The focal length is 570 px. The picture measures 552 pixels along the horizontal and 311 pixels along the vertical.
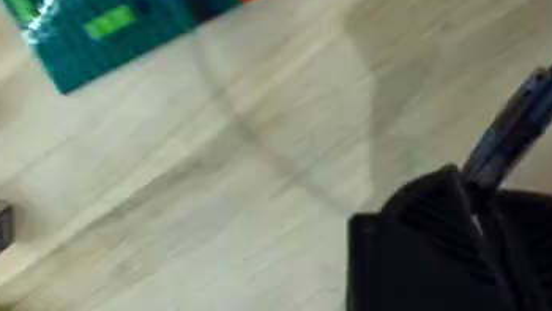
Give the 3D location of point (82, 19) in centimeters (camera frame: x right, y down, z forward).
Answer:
(-9.8, -7.0, 30.9)

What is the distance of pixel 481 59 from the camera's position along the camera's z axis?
0.268m

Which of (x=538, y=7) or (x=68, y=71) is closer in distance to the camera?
(x=538, y=7)

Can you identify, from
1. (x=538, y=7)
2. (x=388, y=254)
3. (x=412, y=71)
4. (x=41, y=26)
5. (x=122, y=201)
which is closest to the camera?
(x=388, y=254)

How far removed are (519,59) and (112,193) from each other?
0.238 metres

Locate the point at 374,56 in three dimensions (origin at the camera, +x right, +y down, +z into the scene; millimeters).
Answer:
(49, -49, 281)

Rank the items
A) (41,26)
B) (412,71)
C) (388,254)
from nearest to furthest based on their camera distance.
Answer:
(388,254), (412,71), (41,26)

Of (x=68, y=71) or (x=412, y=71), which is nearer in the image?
(x=412, y=71)

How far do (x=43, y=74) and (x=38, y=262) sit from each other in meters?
0.125

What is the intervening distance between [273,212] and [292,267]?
3.6cm

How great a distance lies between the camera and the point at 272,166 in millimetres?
317

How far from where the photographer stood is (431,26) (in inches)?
10.59

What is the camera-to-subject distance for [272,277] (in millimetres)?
342

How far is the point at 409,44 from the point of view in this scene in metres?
0.275

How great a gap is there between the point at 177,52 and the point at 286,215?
10.6cm

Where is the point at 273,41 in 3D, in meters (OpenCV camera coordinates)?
(-0.001, -0.057, 0.292)

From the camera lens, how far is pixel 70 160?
0.350m

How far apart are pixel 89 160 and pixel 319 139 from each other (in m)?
0.137

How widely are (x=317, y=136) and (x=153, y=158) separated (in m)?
0.097

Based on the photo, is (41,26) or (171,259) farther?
(171,259)

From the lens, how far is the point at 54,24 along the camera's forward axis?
31.4 cm

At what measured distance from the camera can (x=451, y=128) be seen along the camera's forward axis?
0.932ft

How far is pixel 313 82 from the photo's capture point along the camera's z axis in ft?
0.966
